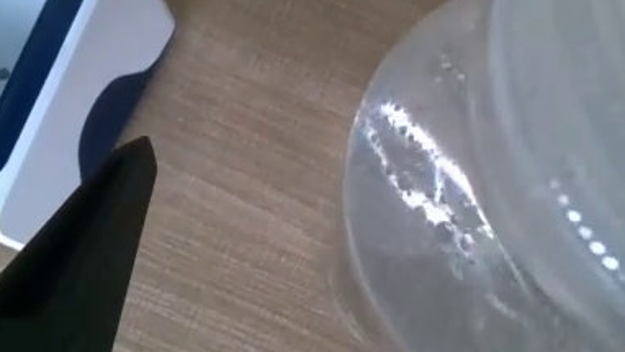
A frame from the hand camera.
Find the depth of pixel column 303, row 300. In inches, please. Depth: 8.4 inches.
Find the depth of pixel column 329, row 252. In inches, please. Depth: 8.6 inches.
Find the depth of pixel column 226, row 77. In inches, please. Depth: 9.2 inches.
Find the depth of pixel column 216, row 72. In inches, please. Depth: 9.2 inches.
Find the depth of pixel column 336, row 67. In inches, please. Depth: 9.4 inches.
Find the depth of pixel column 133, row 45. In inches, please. Depth: 7.9 inches.
